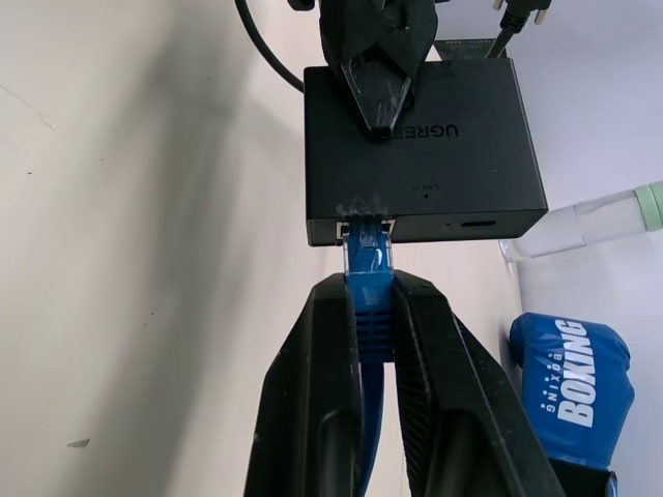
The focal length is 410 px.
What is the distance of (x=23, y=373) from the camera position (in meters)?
0.109

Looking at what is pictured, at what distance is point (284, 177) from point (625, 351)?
1.824ft

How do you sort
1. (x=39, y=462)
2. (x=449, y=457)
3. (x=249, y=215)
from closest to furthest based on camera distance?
(x=449, y=457)
(x=39, y=462)
(x=249, y=215)

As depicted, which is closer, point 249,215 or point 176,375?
point 176,375

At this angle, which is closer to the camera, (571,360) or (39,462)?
(39,462)

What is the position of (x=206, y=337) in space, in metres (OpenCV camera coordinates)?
(-0.048, 0.036, 0.165)

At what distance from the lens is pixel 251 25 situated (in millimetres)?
206

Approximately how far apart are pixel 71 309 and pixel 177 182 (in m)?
0.071

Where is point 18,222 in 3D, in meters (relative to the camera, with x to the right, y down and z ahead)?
(-0.089, -0.008, 0.117)

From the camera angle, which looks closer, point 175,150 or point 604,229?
point 175,150

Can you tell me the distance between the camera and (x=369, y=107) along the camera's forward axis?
0.108 meters

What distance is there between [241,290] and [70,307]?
0.250ft

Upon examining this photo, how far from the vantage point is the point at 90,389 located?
122 mm

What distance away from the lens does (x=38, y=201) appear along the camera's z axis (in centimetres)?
12.3

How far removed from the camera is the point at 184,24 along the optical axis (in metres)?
0.202

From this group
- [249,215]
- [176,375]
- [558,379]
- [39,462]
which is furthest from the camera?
[558,379]

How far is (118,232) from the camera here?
0.144 metres

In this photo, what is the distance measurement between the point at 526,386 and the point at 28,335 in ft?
1.936

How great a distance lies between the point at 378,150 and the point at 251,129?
138 mm

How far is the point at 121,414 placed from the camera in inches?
5.02

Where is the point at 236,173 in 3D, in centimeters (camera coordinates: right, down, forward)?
(-4.6, -3.8, 20.9)

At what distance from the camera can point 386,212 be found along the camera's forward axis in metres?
0.100

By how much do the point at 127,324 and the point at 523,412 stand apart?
124 millimetres
